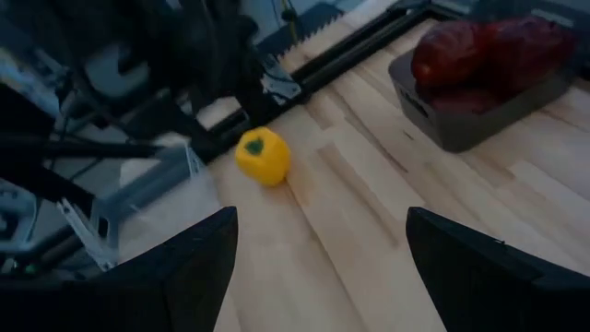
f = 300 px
To bring the yellow pepper over to the red fruit located at [449, 52], does the robot need to move it down or up in the image? up
In the picture, would the yellow pepper be moved right or left to get to the red fruit located at [449, 52]? right
Do you think the yellow pepper is narrow enough for the gripper fingers if they open to 5 cm? No.
